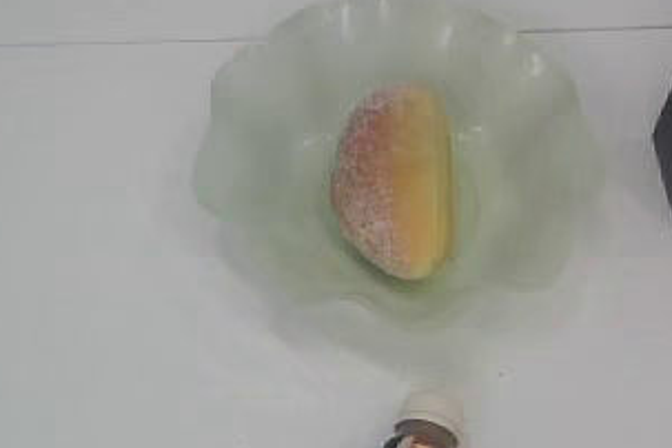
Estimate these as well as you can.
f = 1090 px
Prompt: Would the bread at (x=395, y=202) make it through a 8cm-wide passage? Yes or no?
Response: Yes

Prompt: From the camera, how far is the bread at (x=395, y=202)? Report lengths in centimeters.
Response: 56.8

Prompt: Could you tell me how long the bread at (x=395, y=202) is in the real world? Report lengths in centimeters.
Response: 10.5

